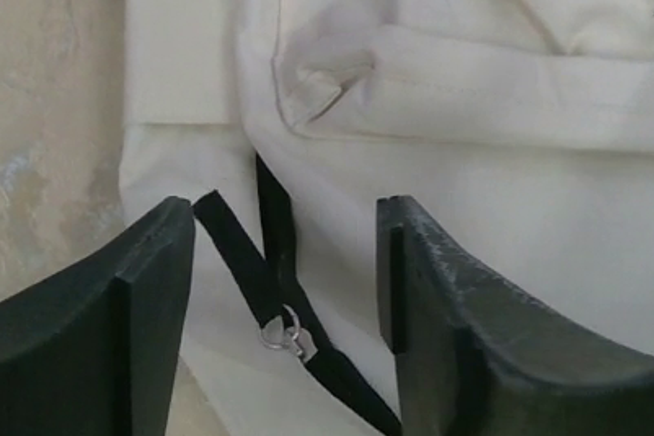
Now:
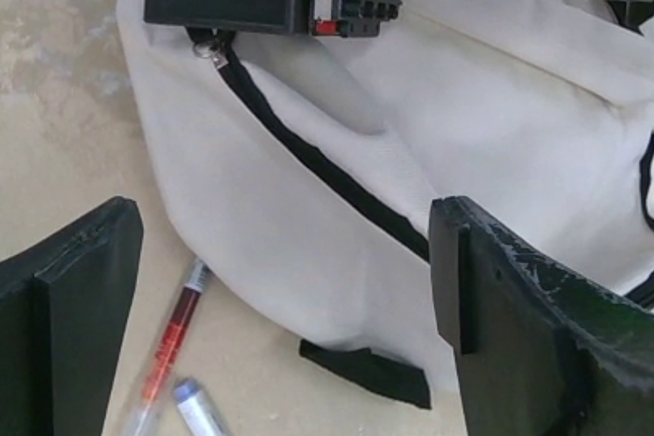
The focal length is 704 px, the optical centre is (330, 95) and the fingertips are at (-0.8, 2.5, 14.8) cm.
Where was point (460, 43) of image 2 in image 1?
[572, 159]
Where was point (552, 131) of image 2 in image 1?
out of view
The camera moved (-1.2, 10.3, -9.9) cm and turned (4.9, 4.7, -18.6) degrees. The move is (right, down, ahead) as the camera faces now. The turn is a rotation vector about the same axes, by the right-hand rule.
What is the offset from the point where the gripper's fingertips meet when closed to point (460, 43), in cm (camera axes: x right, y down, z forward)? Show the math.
Match in image 1: (572, 159)
Lens distortion: small
Without the rotation = (572, 159) rotated by (-4.9, -4.7, 18.6) degrees = (471, 282)
Parallax in y = 282 - 43 = 239 px
Pixels from centre = 282 - 95 = 187 px
Depth = (focal length · move down - pixels from centre · move ahead) / parallax = (704 · 10.3 - 187 · (-9.9)) / 239 = (7251.2 - (-1851.3)) / 239 = 9102.5 / 239 = 38.1 cm
Right of the camera = (x - centre x) · depth / focal length = (460 - 330) · 38.1 / 704 = 7.0 cm
Down from the camera = (y - centre y) · depth / focal length = (43 - 95) · 38.1 / 704 = -2.8 cm
Offset = (right, down, depth) - fingertips = (7.0, -2.8, 38.1) - (-0.8, 2.5, 14.8) = (7.8, -5.3, 23.3) cm
Between the fingers? no
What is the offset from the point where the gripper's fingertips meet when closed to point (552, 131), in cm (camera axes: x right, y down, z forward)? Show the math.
Match in image 1: out of view, so can't triangulate
Depth ≈ 37.8 cm
Right of the camera = (x - centre x) · depth / focal length = (552 - 330) · 37.8 / 704 = 11.9 cm
Down from the camera = (y - centre y) · depth / focal length = (131 - 95) · 37.8 / 704 = 1.9 cm
Offset = (right, down, depth) - fingertips = (11.9, 1.9, 37.8) - (-0.8, 2.5, 14.8) = (12.7, -0.6, 23.0) cm
Between the fingers? no
